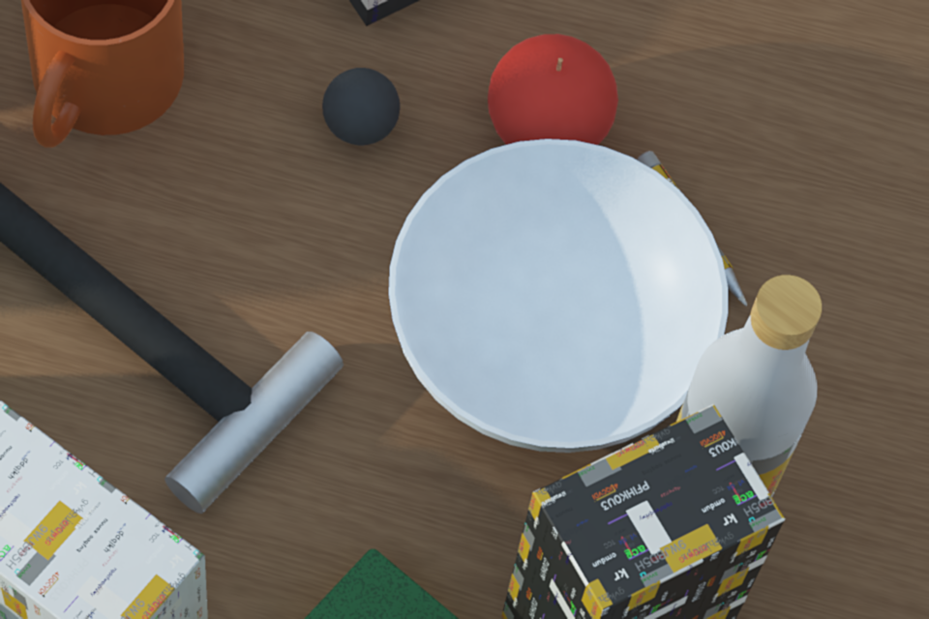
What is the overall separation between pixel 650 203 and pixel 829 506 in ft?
0.617

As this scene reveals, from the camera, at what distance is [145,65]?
148.8cm

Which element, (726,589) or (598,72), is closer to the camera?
(726,589)

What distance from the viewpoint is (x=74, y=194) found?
5.006ft

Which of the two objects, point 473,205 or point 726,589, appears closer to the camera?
point 726,589

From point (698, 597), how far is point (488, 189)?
0.288 meters

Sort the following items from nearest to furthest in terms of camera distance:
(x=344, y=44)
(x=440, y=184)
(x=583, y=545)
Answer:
(x=583, y=545), (x=440, y=184), (x=344, y=44)

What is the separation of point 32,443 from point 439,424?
0.233 metres

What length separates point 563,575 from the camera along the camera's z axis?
4.237ft

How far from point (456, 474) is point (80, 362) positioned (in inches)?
8.20

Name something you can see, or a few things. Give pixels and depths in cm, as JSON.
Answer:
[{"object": "hammer", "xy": [177, 357], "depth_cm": 146.2}, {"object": "mug", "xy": [102, 69], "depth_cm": 147.6}]

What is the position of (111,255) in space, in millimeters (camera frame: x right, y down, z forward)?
(-191, -29, 1512)

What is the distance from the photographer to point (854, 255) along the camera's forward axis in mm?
1543

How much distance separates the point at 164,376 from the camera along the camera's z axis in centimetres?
147.5

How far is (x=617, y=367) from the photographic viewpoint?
1.499 meters

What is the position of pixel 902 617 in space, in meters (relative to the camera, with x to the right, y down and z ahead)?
(0.228, 0.161, 1.456)

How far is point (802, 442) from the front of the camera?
4.901ft

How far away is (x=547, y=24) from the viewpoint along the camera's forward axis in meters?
1.591
